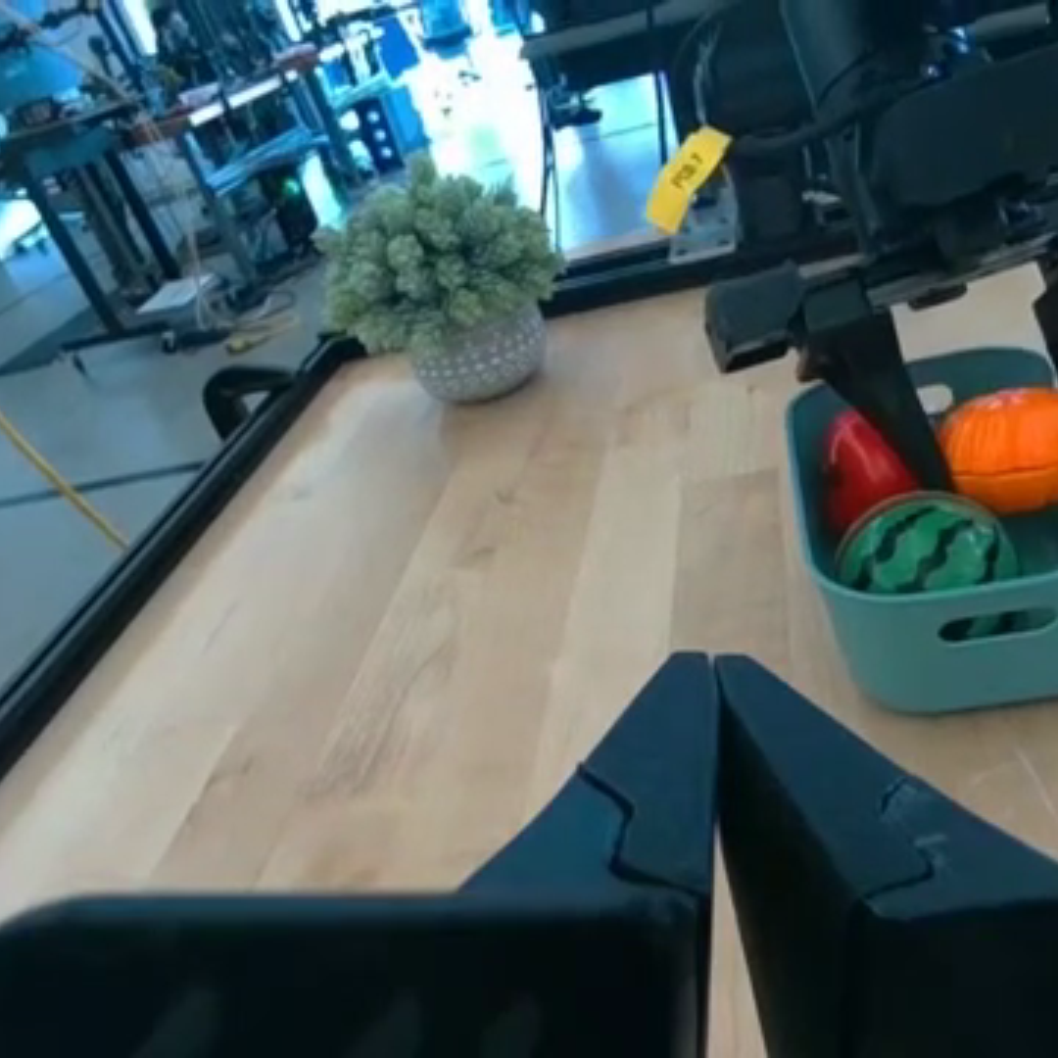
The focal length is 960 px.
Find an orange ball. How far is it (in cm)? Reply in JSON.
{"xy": [1018, 436], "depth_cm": 31.9}
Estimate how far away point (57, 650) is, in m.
0.47
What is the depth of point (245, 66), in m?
4.02
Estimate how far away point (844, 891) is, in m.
0.06
